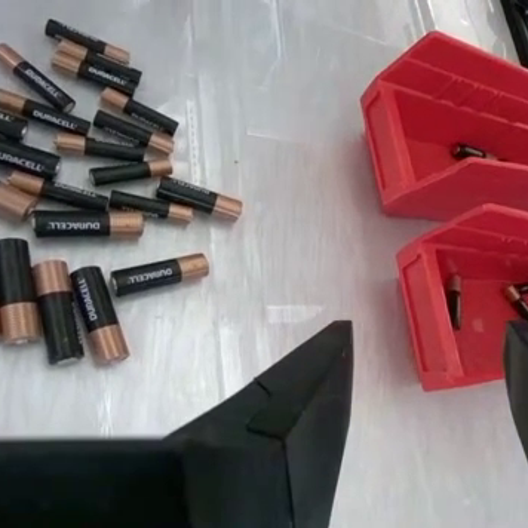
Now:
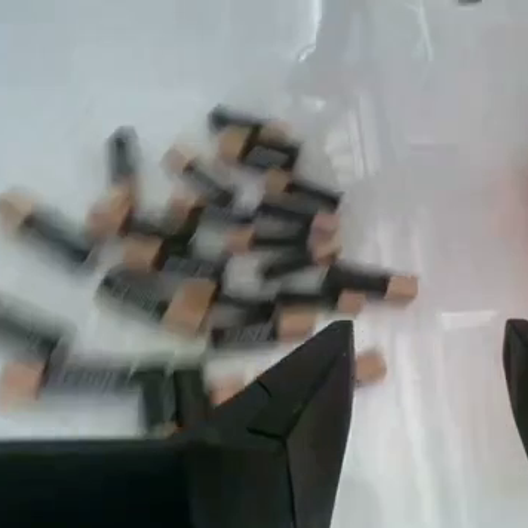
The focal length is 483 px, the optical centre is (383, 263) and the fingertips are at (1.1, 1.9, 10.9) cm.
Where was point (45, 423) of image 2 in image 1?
out of view
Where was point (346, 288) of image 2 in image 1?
[174, 203]
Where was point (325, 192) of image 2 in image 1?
[162, 119]
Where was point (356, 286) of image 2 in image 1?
[185, 203]
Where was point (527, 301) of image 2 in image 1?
[334, 238]
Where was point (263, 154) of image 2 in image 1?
[100, 74]
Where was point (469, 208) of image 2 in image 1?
[292, 157]
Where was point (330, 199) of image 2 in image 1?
[166, 126]
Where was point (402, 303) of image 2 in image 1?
[227, 222]
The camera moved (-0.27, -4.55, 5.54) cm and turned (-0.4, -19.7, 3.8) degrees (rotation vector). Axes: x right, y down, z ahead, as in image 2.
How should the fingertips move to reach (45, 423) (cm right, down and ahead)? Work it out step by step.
Match in image 1: out of view, so can't triangulate
Depth ≈ 19.7 cm
Right of the camera ≈ -14.0 cm
Down from the camera ≈ 6.6 cm
From the fingertips = (right, down, depth) − fingertips = (-14.0, 6.6, 19.7) − (1.1, 1.9, 10.9) = (-15.1, 4.7, 8.8) cm
Between the fingers? no
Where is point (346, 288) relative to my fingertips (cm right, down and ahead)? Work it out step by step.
Match in image 1: (174, 203)
Lens distortion: small
With the camera's turn undone = (174, 203) rotated by (0.4, 19.7, -3.8) degrees = (348, 212)
Disparity in y = 212 − 288 = -76 px
Pixels from centre = 212 − 263 = -51 px
Depth = (focal length × move down − pixels from centre × move ahead) ÷ disparity = (483 × (-4.55) − (-51) × 5.54) ÷ (-76) = (-2197.65 − (-282.54)) ÷ (-76) = -1915.11 ÷ (-76) = 25.2 cm
Right of the camera = (x − centre x) × depth ÷ focal length = (346 − 383) × 25.2 ÷ 483 = -1.9 cm
Down from the camera = (y − centre y) × depth ÷ focal length = (288 − 263) × 25.2 ÷ 483 = 1.3 cm
From the fingertips = (right, down, depth) − fingertips = (-1.9, 1.3, 25.2) − (1.1, 1.9, 10.9) = (-3.0, -0.6, 14.3) cm
Between the fingers? no
